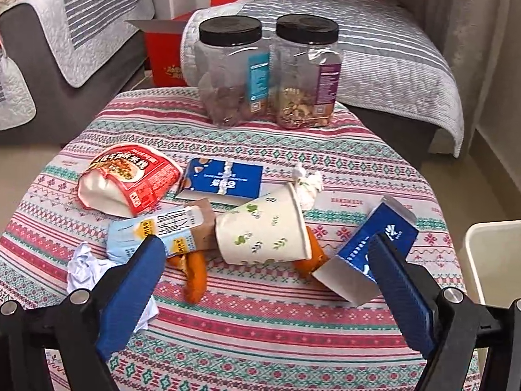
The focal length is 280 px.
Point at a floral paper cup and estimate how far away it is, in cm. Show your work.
Location: (263, 228)
Edge pixels: (216, 240), (304, 219)
Size in pixels = √((304 − 216)² + (240 − 219)²) = 90 px
Actual size ≈ 8.4 cm
Depth = focal length × actual size / size in pixels = 280 × 8.4 / 90 = 26.1 cm
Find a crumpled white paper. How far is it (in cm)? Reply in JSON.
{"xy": [86, 267], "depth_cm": 19.1}
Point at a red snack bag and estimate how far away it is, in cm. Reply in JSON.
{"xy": [127, 180], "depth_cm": 29.4}
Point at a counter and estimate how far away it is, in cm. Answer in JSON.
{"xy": [272, 364], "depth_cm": 20.7}
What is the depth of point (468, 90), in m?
0.606
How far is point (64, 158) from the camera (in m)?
0.392
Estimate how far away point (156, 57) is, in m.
0.851
